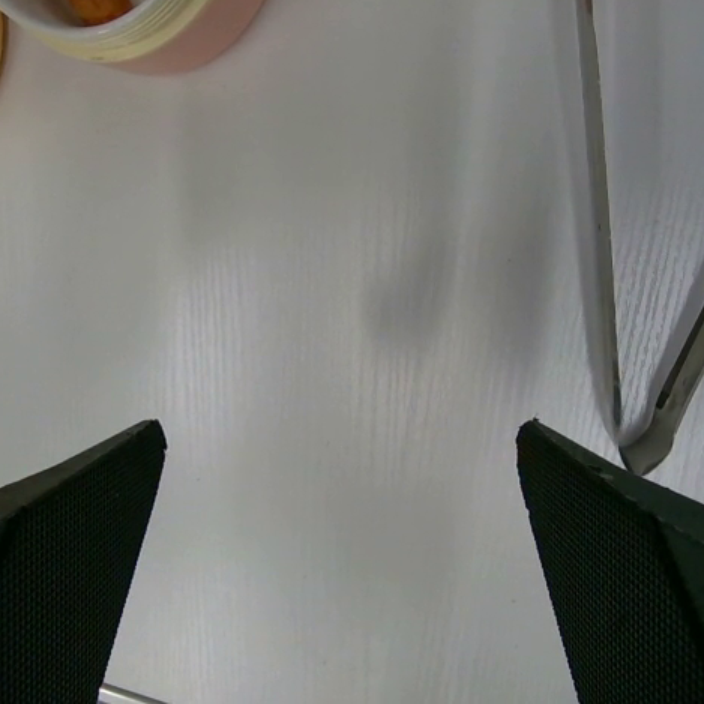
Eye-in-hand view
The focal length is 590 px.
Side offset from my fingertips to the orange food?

0.091 metres left

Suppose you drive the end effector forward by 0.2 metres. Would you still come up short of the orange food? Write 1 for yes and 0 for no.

0

